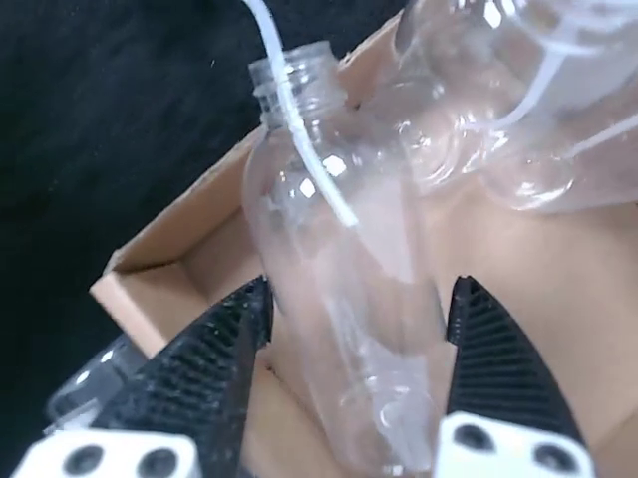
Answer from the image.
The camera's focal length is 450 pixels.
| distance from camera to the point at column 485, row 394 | 8.5 cm |
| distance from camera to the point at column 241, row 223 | 15.7 cm |
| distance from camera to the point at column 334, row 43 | 16.4 cm |
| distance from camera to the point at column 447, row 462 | 7.1 cm |
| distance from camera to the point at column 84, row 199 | 16.0 cm |
